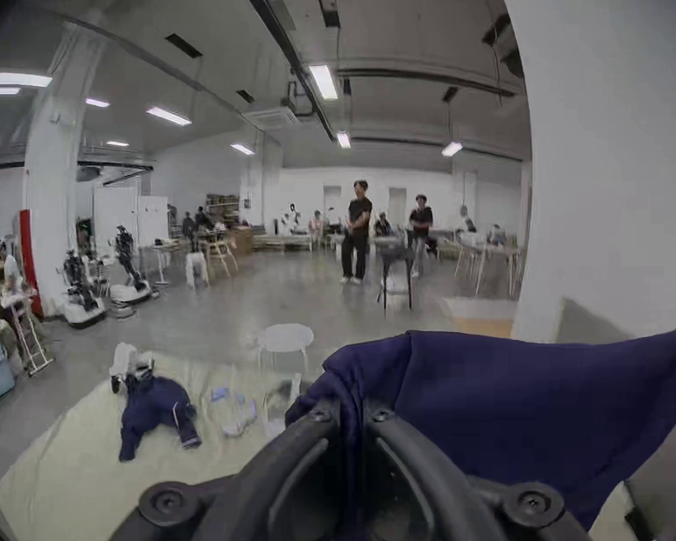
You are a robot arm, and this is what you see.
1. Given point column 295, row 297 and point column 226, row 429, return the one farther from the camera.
point column 295, row 297
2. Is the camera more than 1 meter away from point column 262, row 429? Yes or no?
no
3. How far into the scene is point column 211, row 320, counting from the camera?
about 2.68 meters
